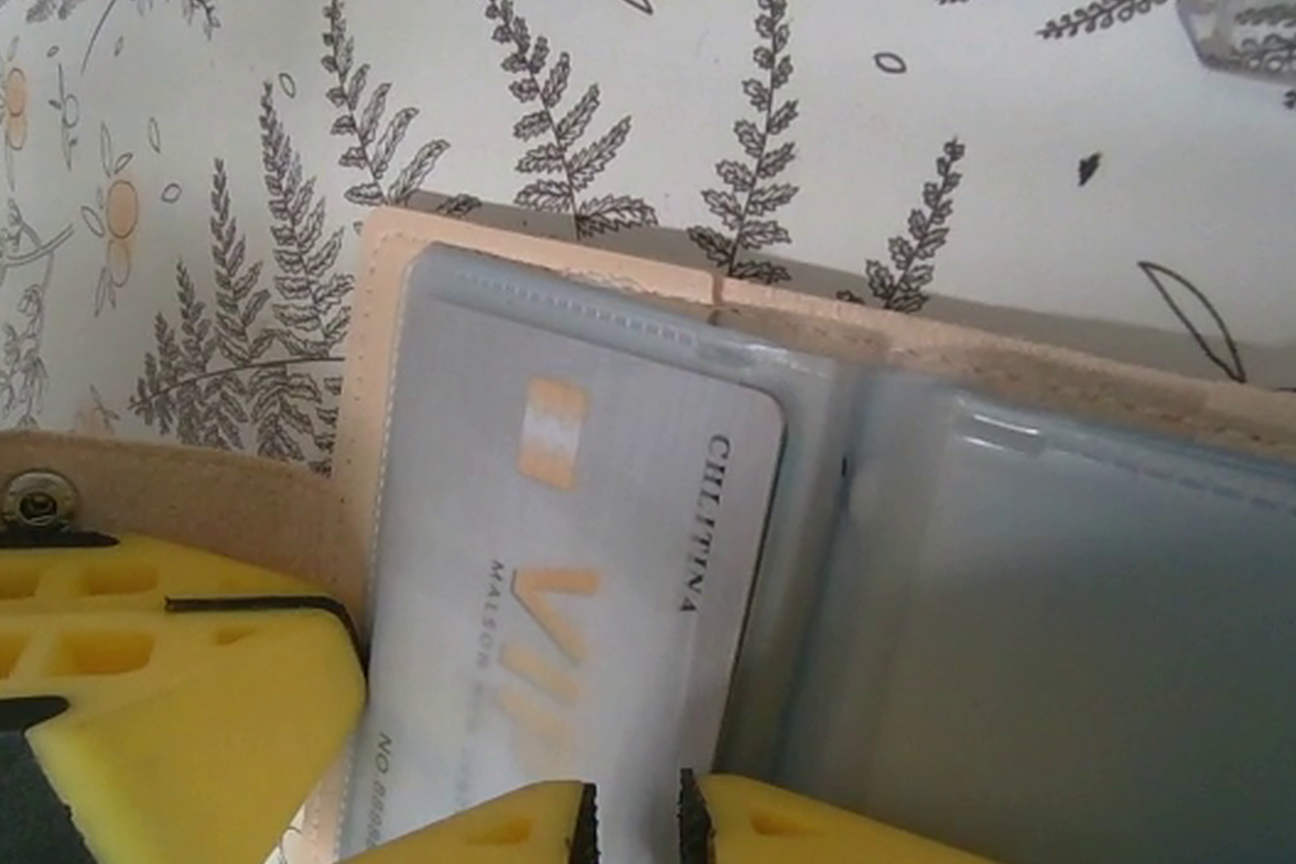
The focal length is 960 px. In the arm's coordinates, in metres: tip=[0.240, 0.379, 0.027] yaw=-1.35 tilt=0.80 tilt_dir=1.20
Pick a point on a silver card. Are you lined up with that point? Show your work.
Silver card: pixel (548, 582)
Going straight down, the gripper lands at: (668, 806)
Error right in the picture ≈ -0.016 m
Error up in the picture ≈ 0.021 m
Picture right, in the arm's axes = (cos(yaw), sin(yaw)) = (cos(-1.35), sin(-1.35)) = (0.219, -0.976)
Picture up, in the arm's axes = (-sin(yaw), cos(yaw)) = (0.976, 0.219)
Move = error right × picture right + error up × picture up = -0.016 × (0.219, -0.976) + 0.021 × (0.976, 0.219) = (0.017, 0.020) m
Goal = tip + move = (0.240, 0.379) + (0.017, 0.020) = (0.257, 0.399) m
Distance to move = √(0.017² + 0.020²) = 0.026 m
Lined up (within 0.02 m)? 0.026 ≥ 0.02, so no
